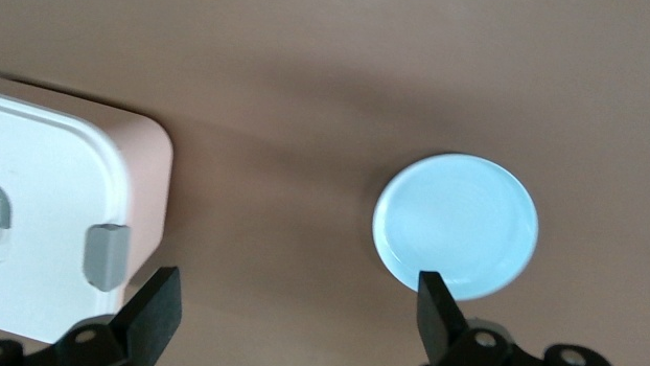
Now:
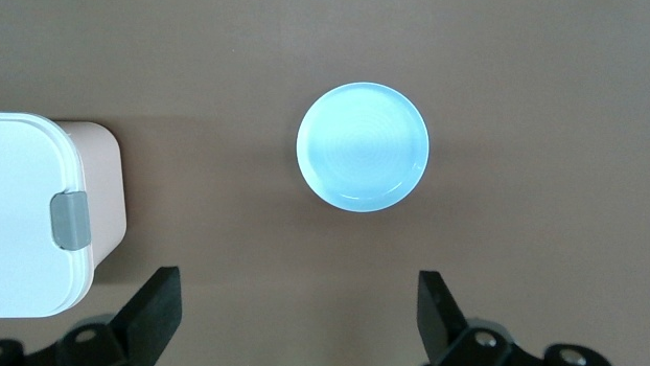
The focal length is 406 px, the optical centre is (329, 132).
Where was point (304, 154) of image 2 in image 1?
[381, 217]
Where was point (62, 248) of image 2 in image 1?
[90, 283]
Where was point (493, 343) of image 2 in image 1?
on the gripper
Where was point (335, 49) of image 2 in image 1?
[455, 107]
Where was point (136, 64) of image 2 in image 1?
[212, 61]
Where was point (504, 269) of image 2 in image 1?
out of view
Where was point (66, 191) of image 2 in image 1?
[108, 224]
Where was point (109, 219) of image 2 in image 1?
[146, 238]
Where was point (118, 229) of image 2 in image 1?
[152, 244]
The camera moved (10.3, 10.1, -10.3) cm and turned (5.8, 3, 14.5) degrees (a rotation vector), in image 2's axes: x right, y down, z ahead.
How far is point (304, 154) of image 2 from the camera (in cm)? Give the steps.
Match in image 1: (381, 217)
Lens distortion: small
With the camera's turn undone = (381, 217) rotated by (-5.8, -3, -14.5) degrees = (386, 246)
Disparity in y = 246 − 154 = 92 px
Pixels from centre = 246 − 132 = 114 px
Depth = (focal length × move down − pixels from centre × move ahead) ÷ disparity = (406 × 10.1 − 114 × (-10.3)) ÷ 92 = (4100.6 − (-1174.2)) ÷ 92 = 5274.8 ÷ 92 = 57.3 cm
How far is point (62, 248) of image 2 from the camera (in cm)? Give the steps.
Match in image 1: (90, 283)
Lens distortion: small
With the camera's turn undone = (90, 283) rotated by (-5.8, -3, -14.5) degrees = (102, 401)
Disparity in y = 401 − 248 = 153 px
Pixels from centre = 401 − 132 = 269 px
Depth = (focal length × move down − pixels from centre × move ahead) ÷ disparity = (406 × 10.1 − 269 × (-10.3)) ÷ 153 = (4100.6 − (-2770.7)) ÷ 153 = 6871.3 ÷ 153 = 44.9 cm
